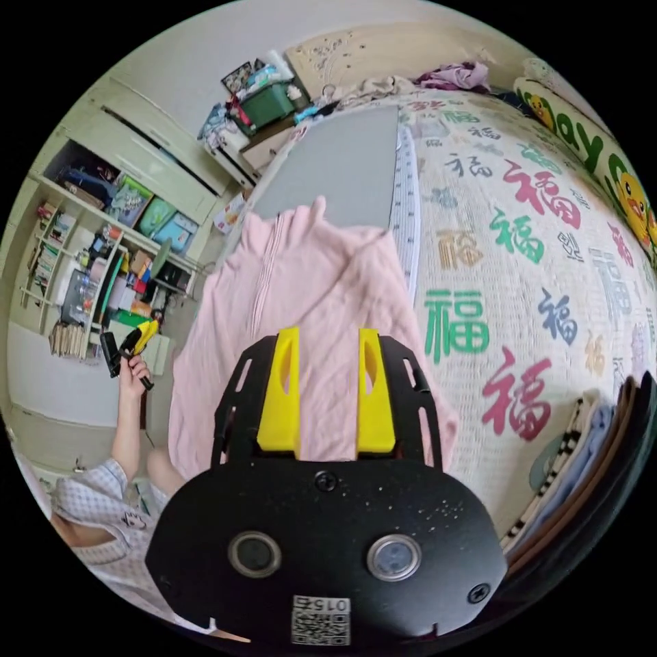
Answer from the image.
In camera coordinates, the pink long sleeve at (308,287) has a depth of 0.438 meters.
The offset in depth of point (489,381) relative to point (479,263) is -0.044 meters.
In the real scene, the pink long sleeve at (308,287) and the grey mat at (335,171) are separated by 0.492 meters, point to point.
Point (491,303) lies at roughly 0.280 meters from the camera.
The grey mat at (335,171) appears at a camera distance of 0.550 meters.
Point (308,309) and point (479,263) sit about 0.366 meters from each other.
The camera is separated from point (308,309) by 0.417 meters.
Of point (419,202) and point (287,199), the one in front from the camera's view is point (419,202).
